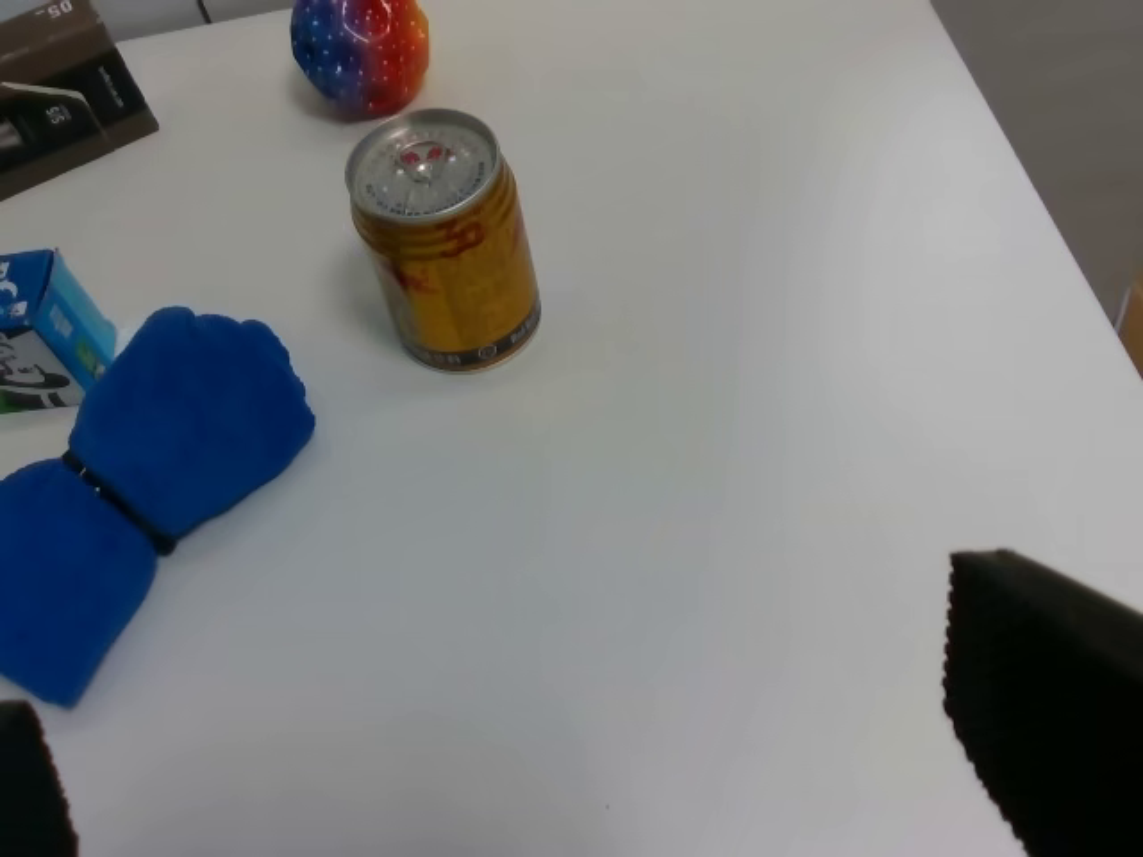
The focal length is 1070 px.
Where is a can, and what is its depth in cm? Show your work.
Location: (445, 243)
Edges: (399, 114), (498, 361)
Size in pixels = √((498 - 399)² + (361 - 114)²) = 266 px
True size ≈ 10.9 cm
Distance = focal length · true size / size in pixels = 1070 · 10.9 / 266 = 43.8 cm
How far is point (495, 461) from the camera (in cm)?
44.4
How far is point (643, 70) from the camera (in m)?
0.59
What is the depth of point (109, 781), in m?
0.38
